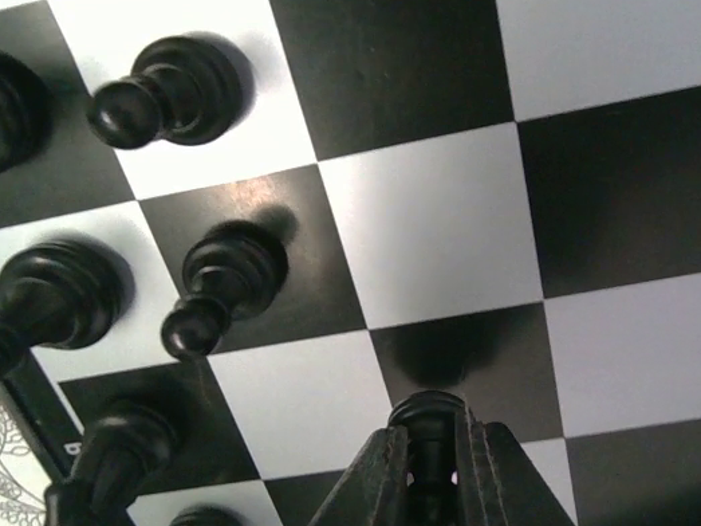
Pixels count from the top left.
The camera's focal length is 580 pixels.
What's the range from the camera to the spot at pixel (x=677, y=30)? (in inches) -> Somewhere near 3.0 inches.
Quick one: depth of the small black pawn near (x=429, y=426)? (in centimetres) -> I'd say 9.8 centimetres.
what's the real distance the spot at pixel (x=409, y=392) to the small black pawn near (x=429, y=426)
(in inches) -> About 0.5 inches.
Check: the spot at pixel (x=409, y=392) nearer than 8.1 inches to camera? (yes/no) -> Yes.
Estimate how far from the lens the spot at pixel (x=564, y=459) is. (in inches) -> Depth: 4.4 inches.
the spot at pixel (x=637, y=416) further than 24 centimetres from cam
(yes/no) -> No.
